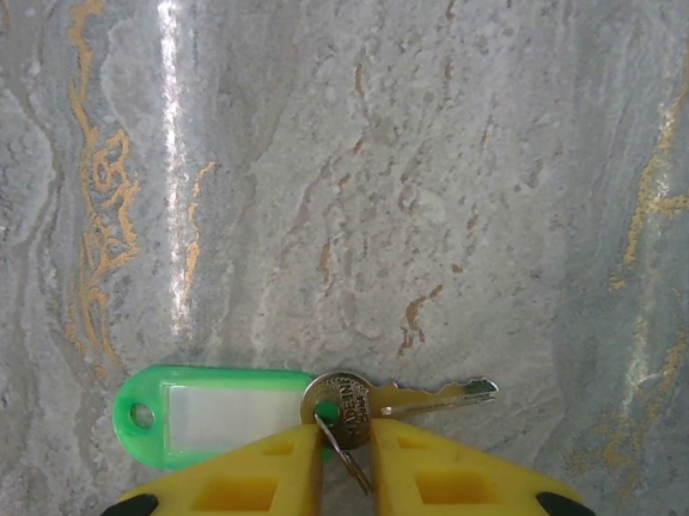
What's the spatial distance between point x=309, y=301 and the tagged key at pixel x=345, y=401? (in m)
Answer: 0.022 m
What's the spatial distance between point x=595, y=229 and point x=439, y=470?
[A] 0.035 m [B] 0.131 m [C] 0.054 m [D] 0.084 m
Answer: [C] 0.054 m
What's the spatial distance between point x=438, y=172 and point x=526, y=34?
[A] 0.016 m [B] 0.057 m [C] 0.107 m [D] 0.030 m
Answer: [D] 0.030 m
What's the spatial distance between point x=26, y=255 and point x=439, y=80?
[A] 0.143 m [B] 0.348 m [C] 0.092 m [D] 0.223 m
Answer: [C] 0.092 m
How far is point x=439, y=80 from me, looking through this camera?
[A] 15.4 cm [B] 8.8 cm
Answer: [B] 8.8 cm
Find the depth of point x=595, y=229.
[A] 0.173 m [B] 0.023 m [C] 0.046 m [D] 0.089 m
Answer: [D] 0.089 m
